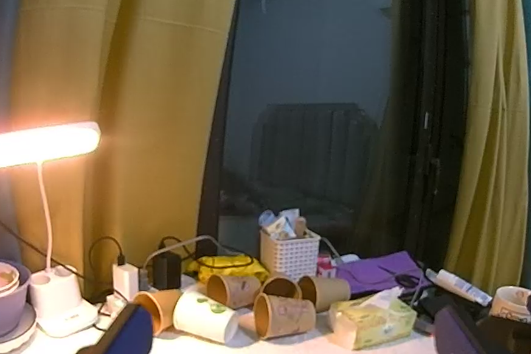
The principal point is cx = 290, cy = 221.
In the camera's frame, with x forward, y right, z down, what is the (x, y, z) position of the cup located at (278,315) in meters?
[0.545, -0.020, 0.164]
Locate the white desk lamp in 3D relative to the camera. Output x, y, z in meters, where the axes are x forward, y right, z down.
[0.503, -0.364, 0.171]
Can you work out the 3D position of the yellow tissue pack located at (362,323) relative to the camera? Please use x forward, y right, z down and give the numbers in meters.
[0.538, 0.107, 0.178]
